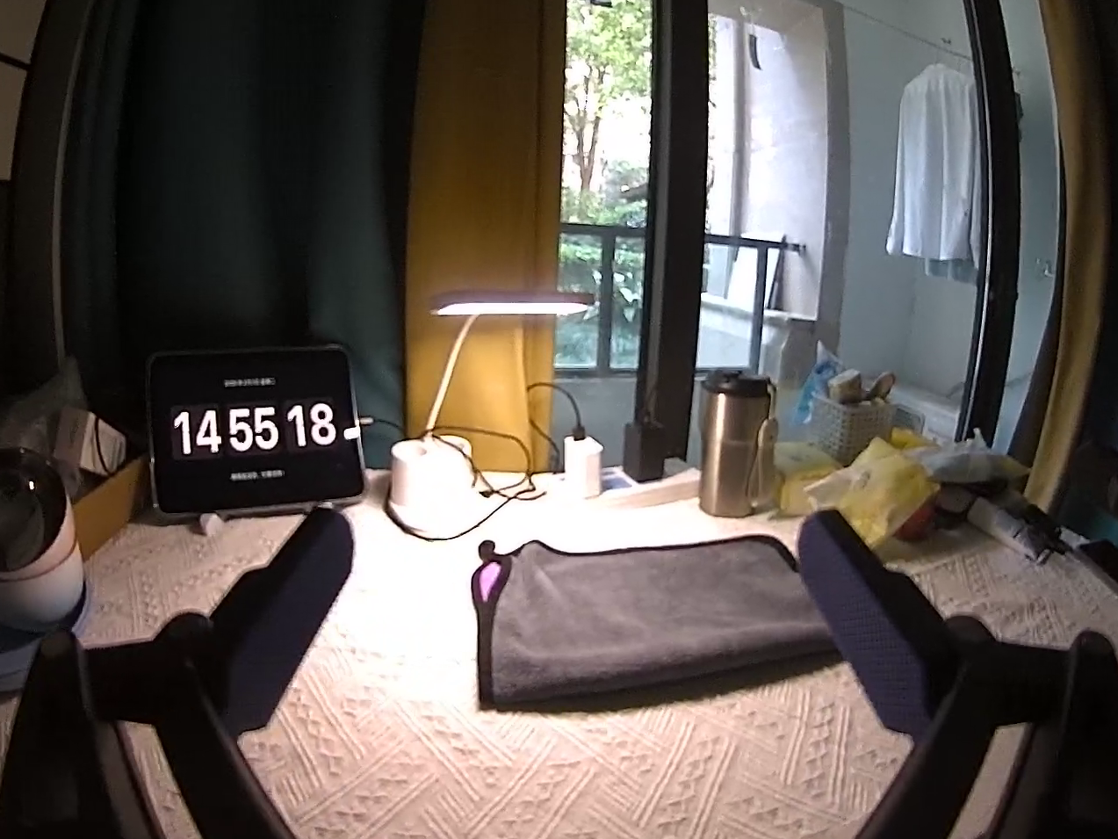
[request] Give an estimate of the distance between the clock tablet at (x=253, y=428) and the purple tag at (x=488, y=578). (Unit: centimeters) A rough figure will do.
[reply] 30 cm.
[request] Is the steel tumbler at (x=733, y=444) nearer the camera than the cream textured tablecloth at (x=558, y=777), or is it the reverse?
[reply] The cream textured tablecloth.
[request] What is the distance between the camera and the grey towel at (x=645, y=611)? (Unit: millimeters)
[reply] 403 mm.
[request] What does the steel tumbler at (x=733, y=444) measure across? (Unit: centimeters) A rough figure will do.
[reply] 7 cm.
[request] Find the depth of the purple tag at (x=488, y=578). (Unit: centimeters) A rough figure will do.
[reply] 45 cm.
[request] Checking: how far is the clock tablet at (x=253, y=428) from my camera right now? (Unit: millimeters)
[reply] 514 mm.
